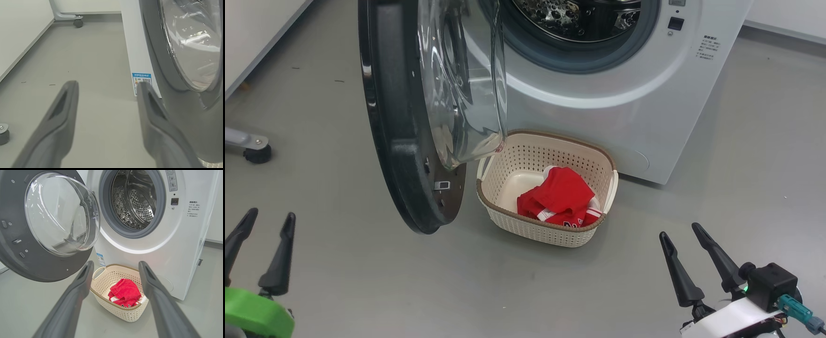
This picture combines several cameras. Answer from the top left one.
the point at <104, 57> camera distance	0.99 m
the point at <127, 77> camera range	0.87 m
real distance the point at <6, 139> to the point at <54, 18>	0.85 m
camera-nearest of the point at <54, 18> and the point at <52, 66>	The point at <52, 66>
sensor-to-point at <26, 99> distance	0.87 m
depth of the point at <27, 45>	1.13 m
